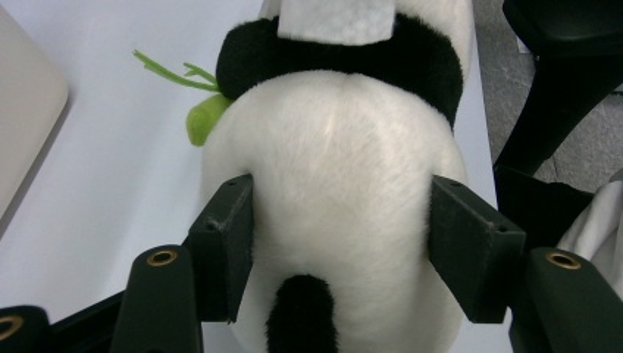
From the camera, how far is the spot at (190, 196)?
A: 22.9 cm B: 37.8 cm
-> A
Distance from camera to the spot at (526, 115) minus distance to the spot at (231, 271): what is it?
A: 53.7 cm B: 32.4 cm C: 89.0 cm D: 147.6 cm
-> B
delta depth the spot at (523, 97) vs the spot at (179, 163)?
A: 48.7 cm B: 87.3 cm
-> B
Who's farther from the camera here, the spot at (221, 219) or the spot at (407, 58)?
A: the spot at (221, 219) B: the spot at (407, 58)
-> B
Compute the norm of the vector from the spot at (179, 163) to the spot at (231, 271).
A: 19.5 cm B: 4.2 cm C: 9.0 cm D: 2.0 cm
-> A
